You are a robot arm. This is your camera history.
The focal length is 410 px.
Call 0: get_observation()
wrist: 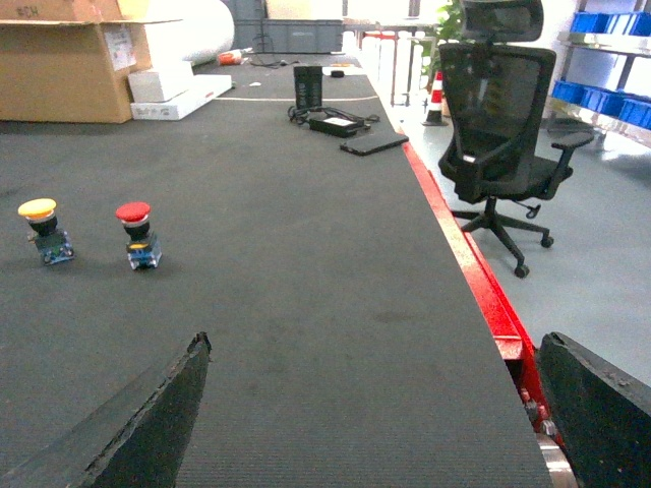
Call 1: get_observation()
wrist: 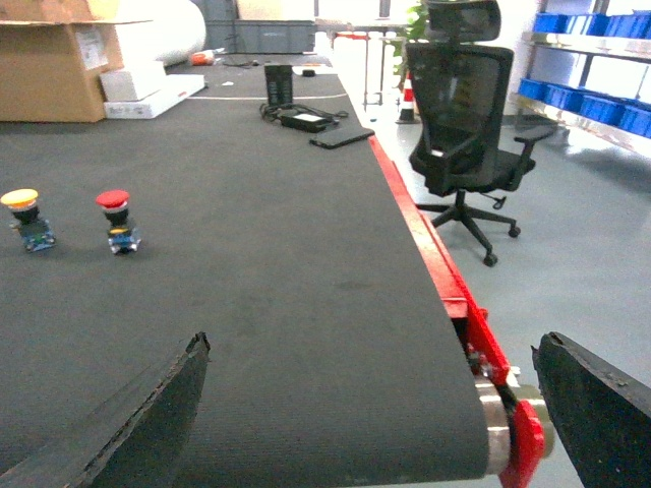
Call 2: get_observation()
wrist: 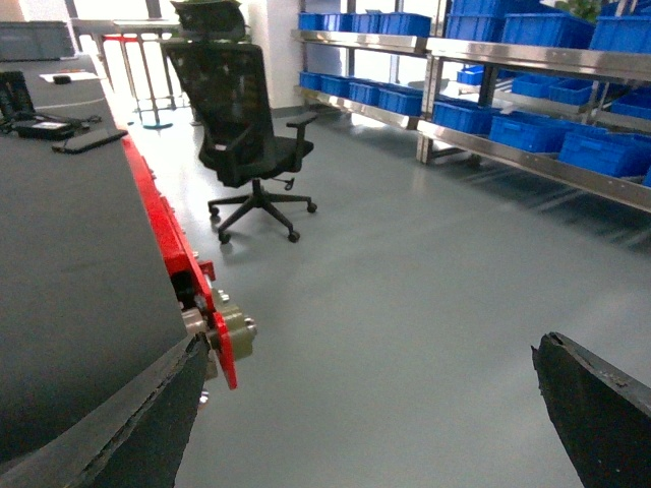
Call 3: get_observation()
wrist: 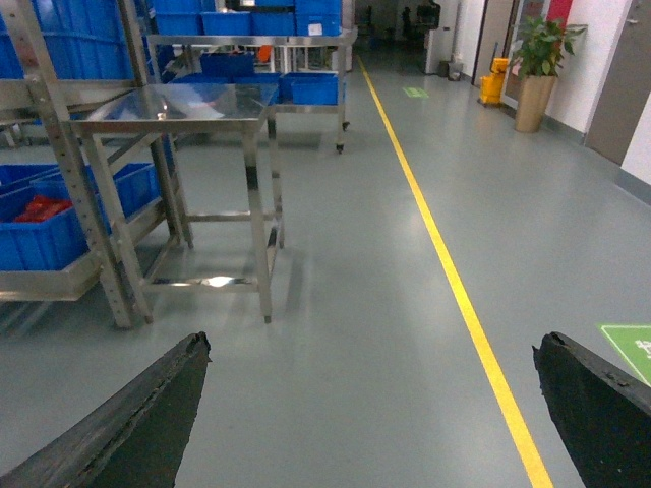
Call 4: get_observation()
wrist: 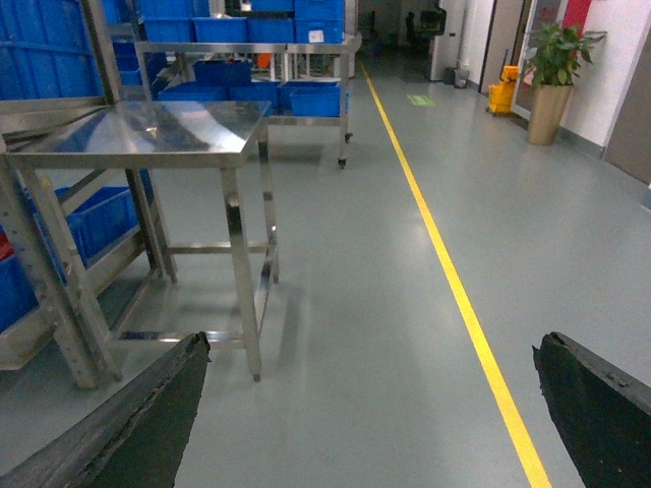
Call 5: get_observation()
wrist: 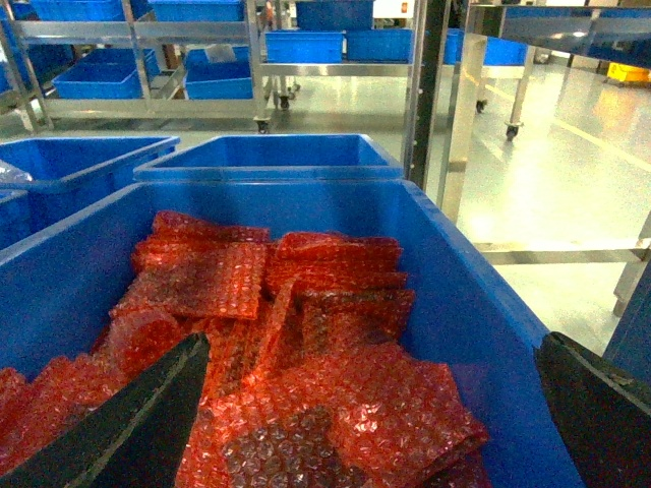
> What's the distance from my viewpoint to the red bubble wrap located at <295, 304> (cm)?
Around 38.5 centimeters.
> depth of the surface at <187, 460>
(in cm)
It's roughly 22.8 centimeters from the lens.
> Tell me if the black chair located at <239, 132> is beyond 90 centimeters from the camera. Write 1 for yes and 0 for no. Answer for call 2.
1
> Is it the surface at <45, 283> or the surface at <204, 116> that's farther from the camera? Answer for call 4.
The surface at <204, 116>.
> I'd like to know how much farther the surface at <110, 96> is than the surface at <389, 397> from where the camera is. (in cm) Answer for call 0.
Approximately 74.1 centimeters.
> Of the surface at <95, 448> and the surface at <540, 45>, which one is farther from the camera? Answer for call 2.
The surface at <540, 45>.
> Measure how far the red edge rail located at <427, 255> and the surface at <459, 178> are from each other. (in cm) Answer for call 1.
roughly 141.4 centimeters
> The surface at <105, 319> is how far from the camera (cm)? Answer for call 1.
It's about 44.0 centimeters away.
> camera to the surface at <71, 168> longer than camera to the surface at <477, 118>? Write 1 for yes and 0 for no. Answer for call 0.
0
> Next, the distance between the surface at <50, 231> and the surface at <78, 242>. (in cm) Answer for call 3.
roughly 13.4 centimeters
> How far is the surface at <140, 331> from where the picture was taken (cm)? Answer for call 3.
It's 154.4 centimeters away.
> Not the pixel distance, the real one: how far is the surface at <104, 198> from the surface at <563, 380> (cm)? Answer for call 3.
That's roughly 144.0 centimeters.
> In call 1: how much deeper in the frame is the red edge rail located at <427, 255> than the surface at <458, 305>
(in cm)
I'd say 9.1 centimeters.
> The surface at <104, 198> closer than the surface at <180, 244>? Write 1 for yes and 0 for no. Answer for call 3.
1
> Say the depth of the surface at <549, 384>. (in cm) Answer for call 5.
I'd say 9.5 centimeters.
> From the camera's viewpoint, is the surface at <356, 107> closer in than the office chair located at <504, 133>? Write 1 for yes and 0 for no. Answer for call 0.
1
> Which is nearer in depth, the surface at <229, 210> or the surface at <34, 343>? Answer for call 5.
The surface at <34, 343> is closer.
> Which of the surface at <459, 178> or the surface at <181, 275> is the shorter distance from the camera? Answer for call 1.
The surface at <181, 275>, I think.
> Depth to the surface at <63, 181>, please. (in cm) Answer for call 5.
About 52.5 centimeters from the camera.
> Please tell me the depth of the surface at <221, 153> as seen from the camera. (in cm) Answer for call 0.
I'd estimate 92.9 centimeters.
